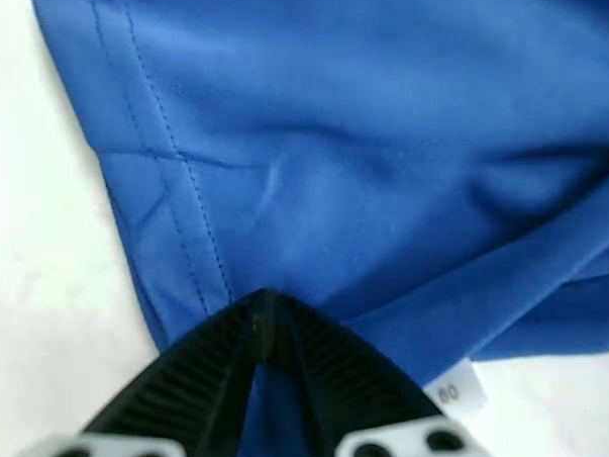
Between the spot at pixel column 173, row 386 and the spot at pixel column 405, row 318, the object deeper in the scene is the spot at pixel column 405, row 318.
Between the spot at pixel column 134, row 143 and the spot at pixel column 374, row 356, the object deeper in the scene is the spot at pixel column 134, row 143.
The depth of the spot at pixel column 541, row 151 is 119 mm.
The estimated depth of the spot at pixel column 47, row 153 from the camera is 127 mm.
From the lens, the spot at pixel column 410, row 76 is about 117 mm away.
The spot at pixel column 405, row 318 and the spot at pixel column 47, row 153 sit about 108 mm from each other.
